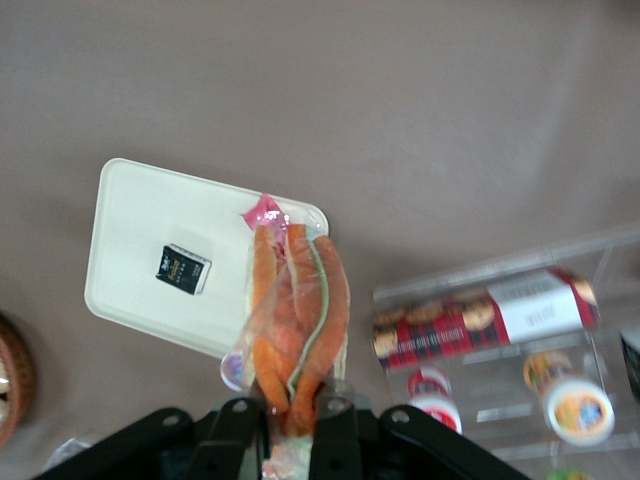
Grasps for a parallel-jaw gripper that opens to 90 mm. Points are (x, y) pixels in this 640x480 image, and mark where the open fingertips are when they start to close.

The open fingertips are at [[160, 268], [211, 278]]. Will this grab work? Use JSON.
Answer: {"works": true}

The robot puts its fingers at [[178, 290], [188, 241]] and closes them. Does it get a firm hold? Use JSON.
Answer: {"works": true}

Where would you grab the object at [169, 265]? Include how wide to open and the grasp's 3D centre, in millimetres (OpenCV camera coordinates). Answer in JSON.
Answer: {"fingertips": [[177, 291], [187, 239]], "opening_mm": 87, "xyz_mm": [-222, 39, 602]}

